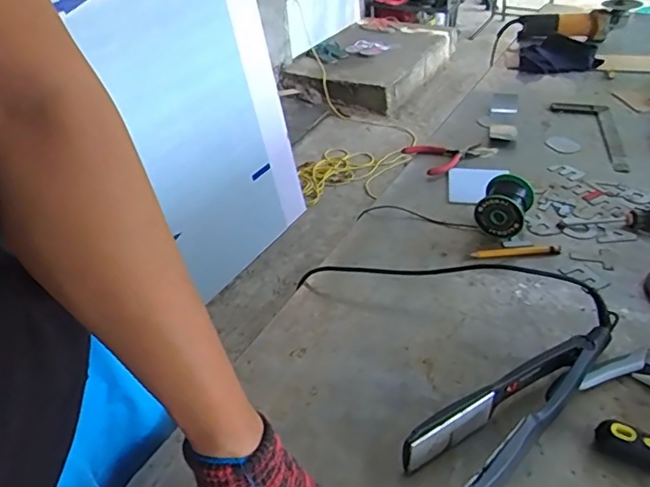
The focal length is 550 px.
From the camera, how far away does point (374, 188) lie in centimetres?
239.9

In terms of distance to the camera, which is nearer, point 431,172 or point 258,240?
point 431,172

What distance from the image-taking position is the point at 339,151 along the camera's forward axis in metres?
2.585

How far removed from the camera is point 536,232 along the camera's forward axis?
821 millimetres

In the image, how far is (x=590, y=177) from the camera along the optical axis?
0.931 metres

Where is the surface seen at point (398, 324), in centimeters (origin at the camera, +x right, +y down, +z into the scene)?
(9.1, 9.9, 67.3)

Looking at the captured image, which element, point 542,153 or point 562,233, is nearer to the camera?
point 562,233

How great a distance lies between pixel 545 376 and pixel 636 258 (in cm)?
28.4

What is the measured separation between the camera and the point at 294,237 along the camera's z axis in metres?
2.114

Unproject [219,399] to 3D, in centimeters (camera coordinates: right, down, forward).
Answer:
(-6.8, 10.0, 35.2)

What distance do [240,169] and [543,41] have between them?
40.82 inches

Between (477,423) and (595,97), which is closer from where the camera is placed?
(477,423)

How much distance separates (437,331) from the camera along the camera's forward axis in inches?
26.08

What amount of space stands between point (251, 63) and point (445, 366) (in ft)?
4.809

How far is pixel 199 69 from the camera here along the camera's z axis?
1748 millimetres

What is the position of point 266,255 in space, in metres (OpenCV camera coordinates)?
(-0.223, 0.044, 2.092)

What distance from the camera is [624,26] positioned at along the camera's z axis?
1.479 m

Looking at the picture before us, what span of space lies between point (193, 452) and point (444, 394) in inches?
12.32

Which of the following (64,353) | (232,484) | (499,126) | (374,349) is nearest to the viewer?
(232,484)

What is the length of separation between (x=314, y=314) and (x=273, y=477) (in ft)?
1.116

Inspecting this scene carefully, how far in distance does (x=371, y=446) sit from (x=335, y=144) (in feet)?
7.620

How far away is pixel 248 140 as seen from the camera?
6.229 ft

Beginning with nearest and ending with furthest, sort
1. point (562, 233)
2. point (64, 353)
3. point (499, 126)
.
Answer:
1. point (64, 353)
2. point (562, 233)
3. point (499, 126)
